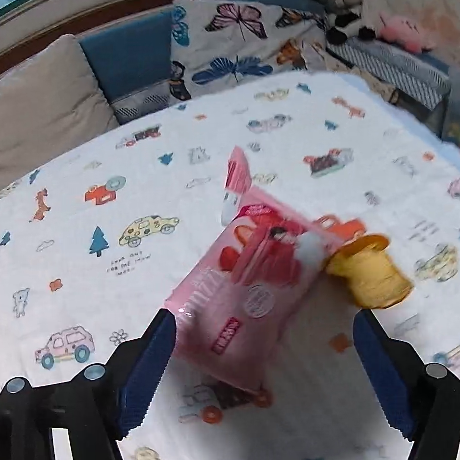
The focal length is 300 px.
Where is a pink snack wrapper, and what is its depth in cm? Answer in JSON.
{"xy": [232, 307], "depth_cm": 15.4}
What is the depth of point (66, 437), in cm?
12.6
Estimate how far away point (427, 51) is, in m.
0.857
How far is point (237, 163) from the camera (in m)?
0.246
